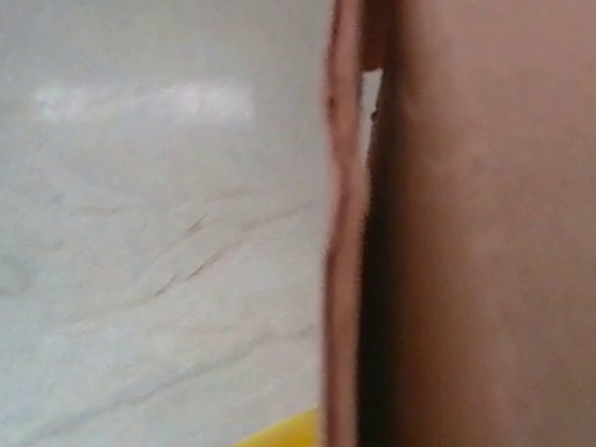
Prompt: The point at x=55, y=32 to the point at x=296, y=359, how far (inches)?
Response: Just about 3.7 inches.

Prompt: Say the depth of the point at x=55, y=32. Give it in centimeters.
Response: Roughly 11.2 centimeters from the viewpoint.

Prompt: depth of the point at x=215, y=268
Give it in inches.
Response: Estimated at 5.9 inches.

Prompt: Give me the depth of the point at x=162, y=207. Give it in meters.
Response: That's 0.137 meters.

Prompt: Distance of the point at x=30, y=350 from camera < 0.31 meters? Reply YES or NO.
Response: YES.

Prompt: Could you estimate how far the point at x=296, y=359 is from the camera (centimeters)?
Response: Somewhere near 17.1 centimeters.

